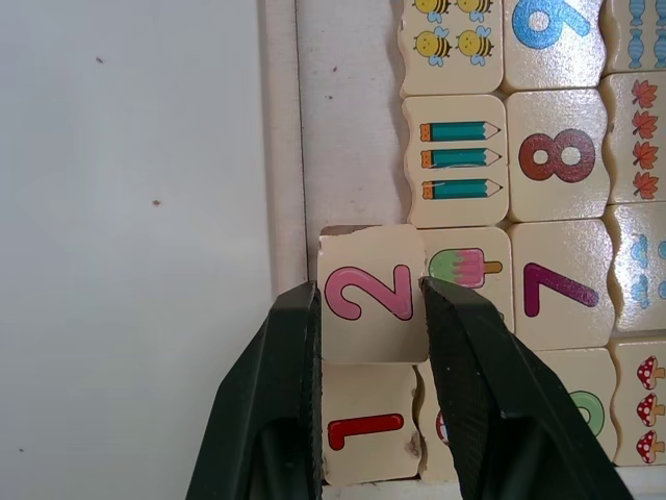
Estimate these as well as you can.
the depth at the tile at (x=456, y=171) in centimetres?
11.0
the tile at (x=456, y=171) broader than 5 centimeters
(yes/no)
no
